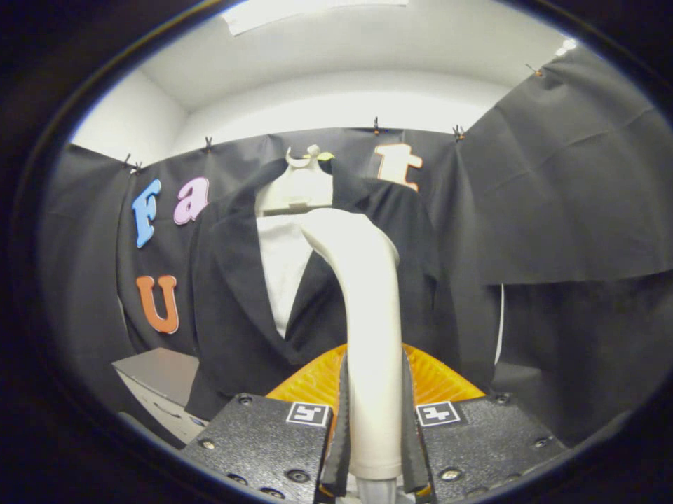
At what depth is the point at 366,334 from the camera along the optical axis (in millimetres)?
109

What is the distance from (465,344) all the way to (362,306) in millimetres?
798

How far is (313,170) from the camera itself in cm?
36.4

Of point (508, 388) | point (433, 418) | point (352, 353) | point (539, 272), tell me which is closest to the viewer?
point (433, 418)

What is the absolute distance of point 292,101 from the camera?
91.2cm

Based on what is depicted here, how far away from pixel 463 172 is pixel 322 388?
99.4cm

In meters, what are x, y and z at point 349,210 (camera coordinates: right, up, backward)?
(0.017, 0.065, -0.306)

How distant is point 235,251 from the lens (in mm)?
307

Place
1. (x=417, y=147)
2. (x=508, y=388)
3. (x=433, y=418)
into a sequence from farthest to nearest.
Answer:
1. (x=417, y=147)
2. (x=508, y=388)
3. (x=433, y=418)

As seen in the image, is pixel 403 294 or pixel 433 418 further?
pixel 403 294

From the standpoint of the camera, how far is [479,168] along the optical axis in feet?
2.202

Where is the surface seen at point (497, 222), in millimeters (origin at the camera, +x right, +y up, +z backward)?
(521, 115, -600)

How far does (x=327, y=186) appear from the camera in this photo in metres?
0.349

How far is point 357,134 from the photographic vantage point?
84.6cm

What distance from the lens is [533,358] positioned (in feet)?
1.516

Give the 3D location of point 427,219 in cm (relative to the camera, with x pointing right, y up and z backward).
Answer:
(13.5, 5.7, -31.7)

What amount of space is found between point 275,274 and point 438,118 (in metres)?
1.113

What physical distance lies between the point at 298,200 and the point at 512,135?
0.685m

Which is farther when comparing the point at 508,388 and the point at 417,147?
the point at 417,147

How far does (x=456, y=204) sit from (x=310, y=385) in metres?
0.915

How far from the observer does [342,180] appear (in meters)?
0.333

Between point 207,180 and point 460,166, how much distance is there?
1106 millimetres

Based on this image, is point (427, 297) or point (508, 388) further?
point (508, 388)
